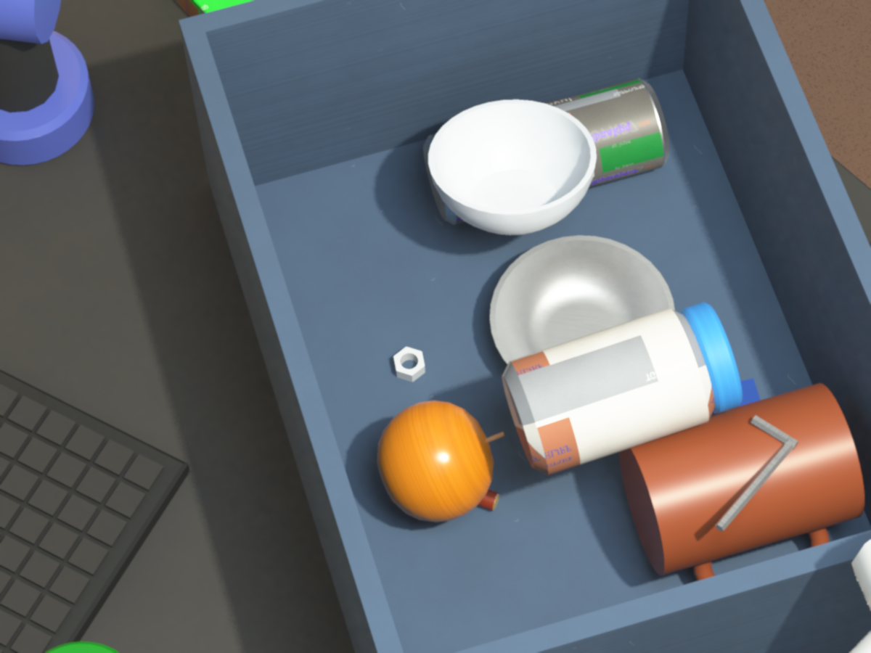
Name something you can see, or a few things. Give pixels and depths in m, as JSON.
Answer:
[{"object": "jar", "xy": [621, 387], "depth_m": 1.461}, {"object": "mug", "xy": [725, 463], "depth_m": 1.485}]

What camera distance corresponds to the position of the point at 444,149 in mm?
1602

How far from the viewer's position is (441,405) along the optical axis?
153.6 centimetres

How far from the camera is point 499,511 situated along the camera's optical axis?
157.7cm

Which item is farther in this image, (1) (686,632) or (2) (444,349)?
(2) (444,349)

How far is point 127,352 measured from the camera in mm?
1633

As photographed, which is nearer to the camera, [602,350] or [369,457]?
[602,350]

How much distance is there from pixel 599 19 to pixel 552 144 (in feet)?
0.262

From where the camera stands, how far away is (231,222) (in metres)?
1.566

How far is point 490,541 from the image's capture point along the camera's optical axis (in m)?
1.569

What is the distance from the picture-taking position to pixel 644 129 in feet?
5.359

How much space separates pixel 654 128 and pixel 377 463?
0.259 meters

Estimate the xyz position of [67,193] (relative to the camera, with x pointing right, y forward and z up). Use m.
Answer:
(-0.215, 1.683, 0.078)

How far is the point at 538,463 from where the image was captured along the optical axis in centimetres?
147.5

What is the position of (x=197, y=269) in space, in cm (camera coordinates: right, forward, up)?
(-13.7, 165.7, 3.3)

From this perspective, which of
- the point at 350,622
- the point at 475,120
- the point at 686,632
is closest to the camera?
the point at 686,632

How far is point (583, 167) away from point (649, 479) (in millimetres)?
204

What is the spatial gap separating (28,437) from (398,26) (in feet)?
1.002
